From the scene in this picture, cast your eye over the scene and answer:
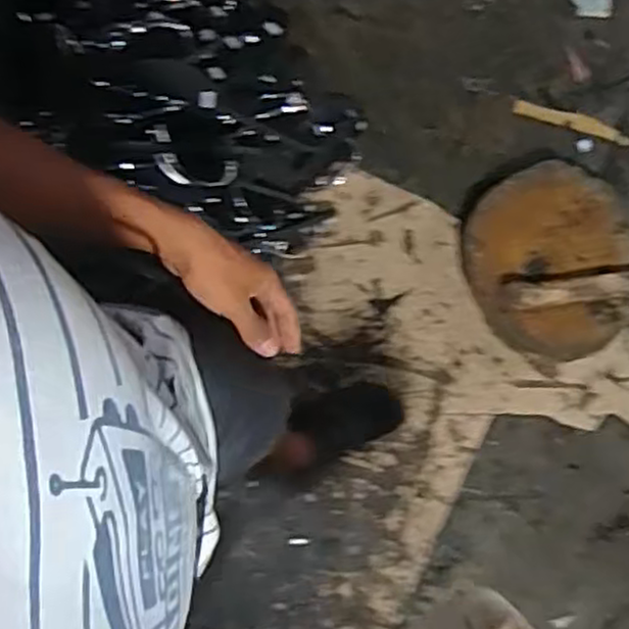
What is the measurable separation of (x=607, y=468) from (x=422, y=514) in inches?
14.19

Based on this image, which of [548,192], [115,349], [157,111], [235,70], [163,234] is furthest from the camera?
[548,192]

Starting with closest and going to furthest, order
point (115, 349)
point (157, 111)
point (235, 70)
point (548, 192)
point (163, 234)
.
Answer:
point (115, 349)
point (163, 234)
point (157, 111)
point (235, 70)
point (548, 192)

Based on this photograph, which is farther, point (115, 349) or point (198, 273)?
point (198, 273)

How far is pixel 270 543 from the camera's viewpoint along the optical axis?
1.351 m

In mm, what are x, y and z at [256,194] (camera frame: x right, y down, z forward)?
(-99, -212, 1291)

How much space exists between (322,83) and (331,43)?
88 mm

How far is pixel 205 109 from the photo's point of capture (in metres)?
1.089

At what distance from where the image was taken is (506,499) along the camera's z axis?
1376mm

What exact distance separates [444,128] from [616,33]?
0.418 meters

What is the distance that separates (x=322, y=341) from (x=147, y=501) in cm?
110.0

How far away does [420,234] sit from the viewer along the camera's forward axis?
1417 millimetres

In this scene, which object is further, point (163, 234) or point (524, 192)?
point (524, 192)

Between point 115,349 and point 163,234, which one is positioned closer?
point 115,349

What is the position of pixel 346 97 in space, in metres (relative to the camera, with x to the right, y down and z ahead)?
(0.066, -0.434, 1.458)

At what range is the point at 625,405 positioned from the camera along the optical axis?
1.388 metres

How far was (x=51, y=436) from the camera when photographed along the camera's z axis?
248 millimetres

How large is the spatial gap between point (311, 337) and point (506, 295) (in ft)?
1.212

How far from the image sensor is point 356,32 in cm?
148.3

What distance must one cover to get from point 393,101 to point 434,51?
0.469ft

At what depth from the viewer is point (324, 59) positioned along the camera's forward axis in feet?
4.808

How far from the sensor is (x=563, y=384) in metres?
1.393

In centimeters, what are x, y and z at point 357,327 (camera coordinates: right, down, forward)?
(8.5, 2.3, 140.8)
